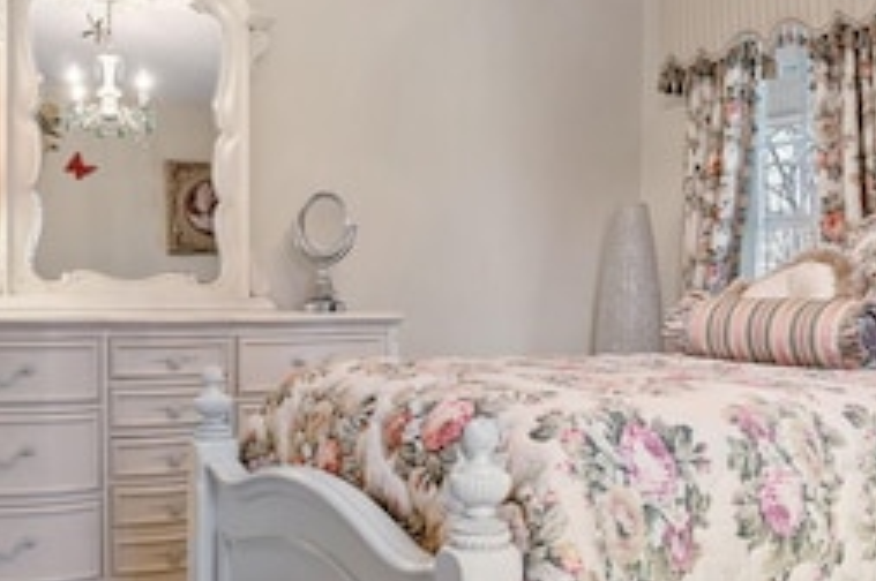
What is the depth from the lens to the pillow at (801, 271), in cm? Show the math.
Edges: (736, 284), (859, 273)
Real size across the line of sight ≈ 33.0 cm
Apparent size = sqrt((859 - 736)^2 + (284 - 273)^2) = 123 px
Focal length ≈ 1060 px
Depth = focal length * real size / apparent size = 1060 * 33.0 / 123 = 284.4 cm
